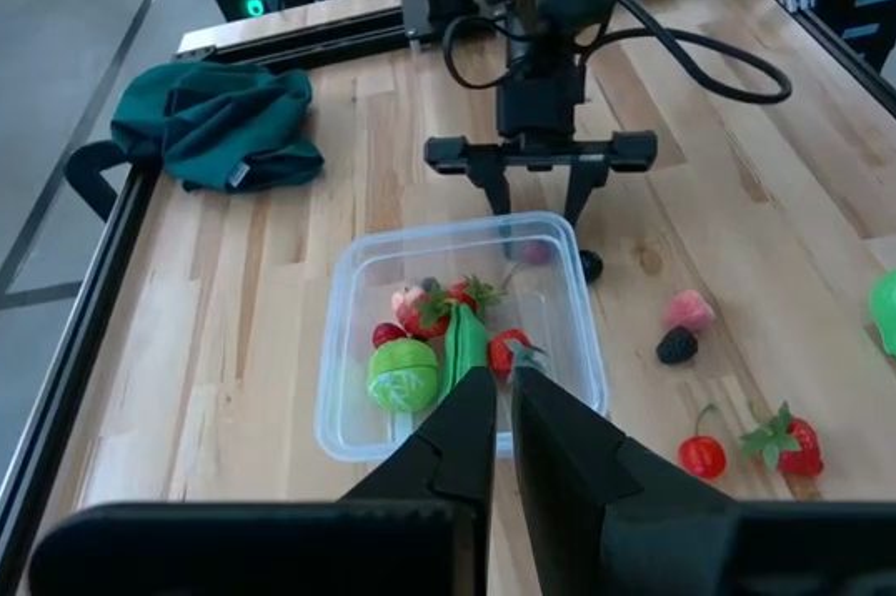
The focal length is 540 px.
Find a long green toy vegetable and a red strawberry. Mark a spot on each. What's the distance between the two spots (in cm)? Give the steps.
Long green toy vegetable: at (467, 332), depth ≈ 39.4 cm
Red strawberry: at (422, 315), depth ≈ 41.1 cm
Difference in the image plane ≈ 3.6 cm
Depth difference = 41.1 - 39.4 = 1.7 cm
Distance = √(difference in the image plane² + depth difference²) = √(3.6² + 1.7²) = 4.0 cm
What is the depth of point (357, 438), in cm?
37.7
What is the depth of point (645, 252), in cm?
44.2
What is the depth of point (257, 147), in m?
0.554
